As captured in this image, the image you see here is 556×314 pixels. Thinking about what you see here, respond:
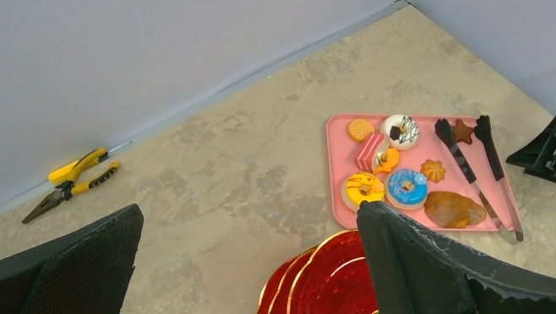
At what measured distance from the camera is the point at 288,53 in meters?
0.758

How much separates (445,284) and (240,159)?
559 millimetres

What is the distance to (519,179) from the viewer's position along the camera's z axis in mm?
634

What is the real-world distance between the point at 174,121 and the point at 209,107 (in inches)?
2.69

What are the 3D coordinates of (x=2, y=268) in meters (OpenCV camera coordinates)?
(-0.062, 0.025, 0.081)

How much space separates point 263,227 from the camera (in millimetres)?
574

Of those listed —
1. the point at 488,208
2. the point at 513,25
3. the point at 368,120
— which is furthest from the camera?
the point at 513,25

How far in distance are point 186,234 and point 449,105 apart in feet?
1.782

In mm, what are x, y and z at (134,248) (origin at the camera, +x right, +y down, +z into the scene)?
(-54, 35, 137)

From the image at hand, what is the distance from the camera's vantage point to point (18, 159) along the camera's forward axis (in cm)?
55.0

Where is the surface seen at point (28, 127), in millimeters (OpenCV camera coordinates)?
(-365, -43, 522)

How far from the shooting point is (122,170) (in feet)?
2.005

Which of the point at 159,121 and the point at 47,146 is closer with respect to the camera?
the point at 47,146

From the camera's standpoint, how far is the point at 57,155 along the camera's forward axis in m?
0.590

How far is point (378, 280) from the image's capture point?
12.9cm

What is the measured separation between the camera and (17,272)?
77 millimetres

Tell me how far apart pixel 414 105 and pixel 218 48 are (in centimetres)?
38.8

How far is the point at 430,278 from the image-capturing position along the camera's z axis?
91mm

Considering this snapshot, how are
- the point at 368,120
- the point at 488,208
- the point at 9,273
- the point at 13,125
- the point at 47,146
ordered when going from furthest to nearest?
the point at 368,120 → the point at 488,208 → the point at 47,146 → the point at 13,125 → the point at 9,273

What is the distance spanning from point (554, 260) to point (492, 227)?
0.100 m

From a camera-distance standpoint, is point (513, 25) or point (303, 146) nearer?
point (303, 146)

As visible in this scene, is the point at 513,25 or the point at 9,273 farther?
the point at 513,25

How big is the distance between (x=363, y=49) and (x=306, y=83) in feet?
0.528
